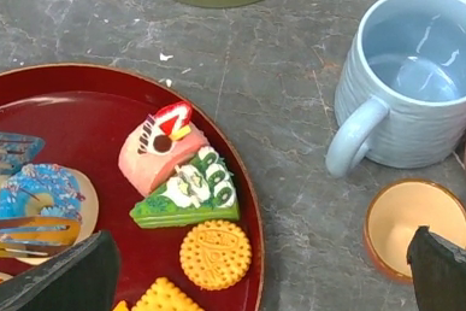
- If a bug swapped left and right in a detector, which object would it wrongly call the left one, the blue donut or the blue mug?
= the blue mug
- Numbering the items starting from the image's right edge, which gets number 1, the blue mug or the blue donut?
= the blue mug
